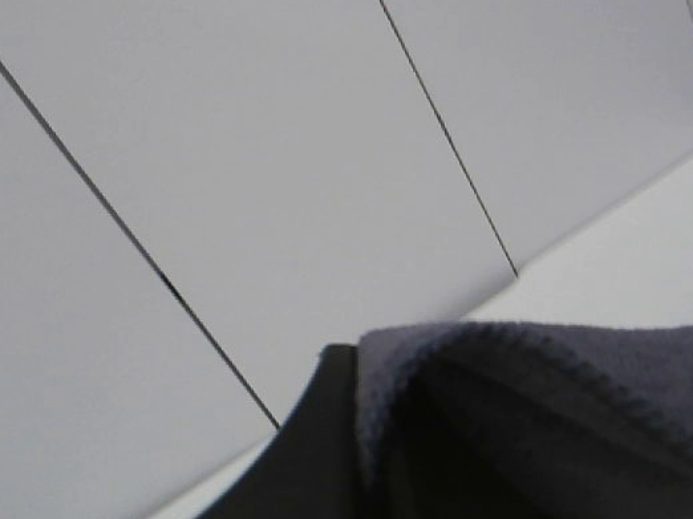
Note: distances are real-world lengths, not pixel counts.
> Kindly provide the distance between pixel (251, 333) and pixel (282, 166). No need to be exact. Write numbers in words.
two hundred twenty-one millimetres
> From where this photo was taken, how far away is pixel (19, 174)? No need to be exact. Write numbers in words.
six hundred ninety-six millimetres
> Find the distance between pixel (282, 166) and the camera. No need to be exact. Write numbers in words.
seven hundred eighty-six millimetres
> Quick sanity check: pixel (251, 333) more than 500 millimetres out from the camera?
yes
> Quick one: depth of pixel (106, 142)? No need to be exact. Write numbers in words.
seven hundred twelve millimetres
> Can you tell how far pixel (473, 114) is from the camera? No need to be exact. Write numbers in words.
eight hundred fifty-three millimetres
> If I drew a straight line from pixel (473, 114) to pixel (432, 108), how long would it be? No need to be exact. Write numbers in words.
sixty-six millimetres
